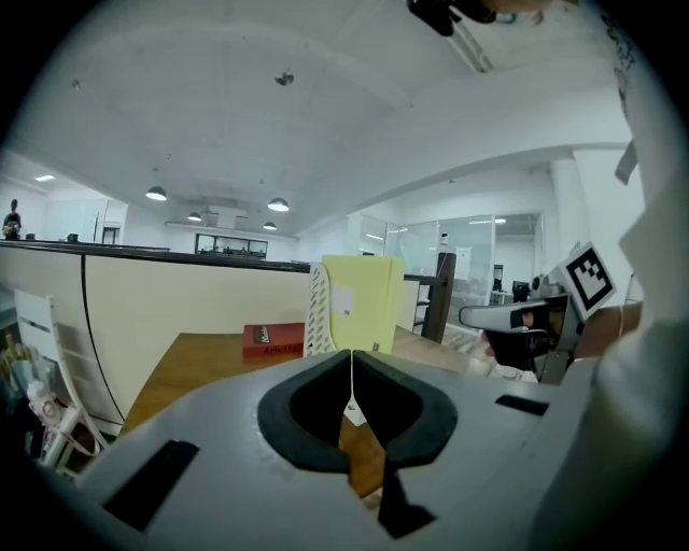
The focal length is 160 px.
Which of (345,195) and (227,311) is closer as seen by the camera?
(227,311)

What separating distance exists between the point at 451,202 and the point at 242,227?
6425mm

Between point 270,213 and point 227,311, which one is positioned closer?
point 227,311

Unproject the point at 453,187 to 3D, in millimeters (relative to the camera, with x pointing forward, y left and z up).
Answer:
(2975, -2358, 1911)

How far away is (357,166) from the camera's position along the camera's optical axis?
2.80 metres

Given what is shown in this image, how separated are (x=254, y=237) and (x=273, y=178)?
2226mm

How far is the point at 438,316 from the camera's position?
4.723 ft

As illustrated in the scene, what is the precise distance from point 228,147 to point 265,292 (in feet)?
13.48

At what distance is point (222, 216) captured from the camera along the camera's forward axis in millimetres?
4641

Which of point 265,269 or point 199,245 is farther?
point 199,245

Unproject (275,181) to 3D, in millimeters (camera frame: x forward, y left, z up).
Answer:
(3941, 1997, 2575)

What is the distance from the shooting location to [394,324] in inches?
10.00

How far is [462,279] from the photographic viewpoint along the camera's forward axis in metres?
2.97

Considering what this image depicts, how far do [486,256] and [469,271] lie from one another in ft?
1.45

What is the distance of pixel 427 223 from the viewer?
11.977 feet

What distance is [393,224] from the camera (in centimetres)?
427.6

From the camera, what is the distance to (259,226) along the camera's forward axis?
5.31 m

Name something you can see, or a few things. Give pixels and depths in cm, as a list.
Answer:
- folder [364,302]: 27.4 cm
